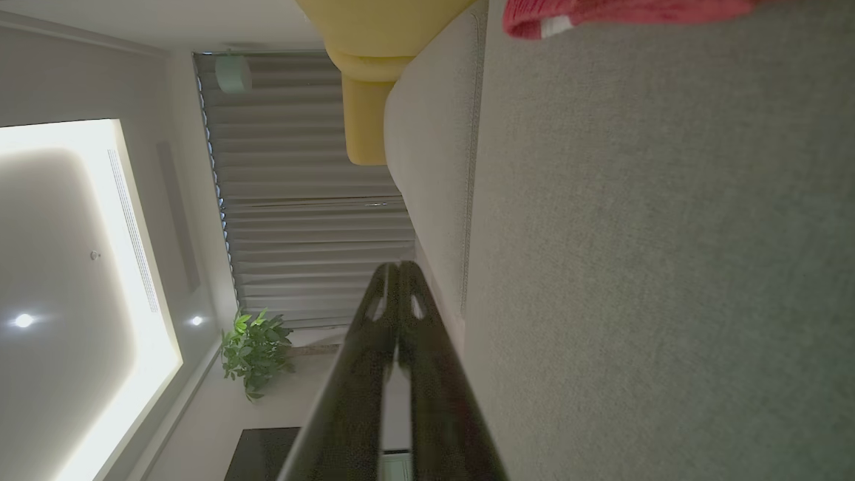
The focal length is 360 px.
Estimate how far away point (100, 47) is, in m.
2.452
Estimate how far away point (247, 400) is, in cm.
328.2
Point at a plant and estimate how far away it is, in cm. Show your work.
Position in the image: (257, 345)
Endpoints: (223, 357), (286, 353)
Size in pixels = sqrt((286 - 223)^2 + (357 - 353)^2) = 63 px
True size: about 56.8 cm
Depth = focal length * true size / size in pixels = 360 * 56.8 / 63 = 324.6 cm
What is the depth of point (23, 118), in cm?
190.4
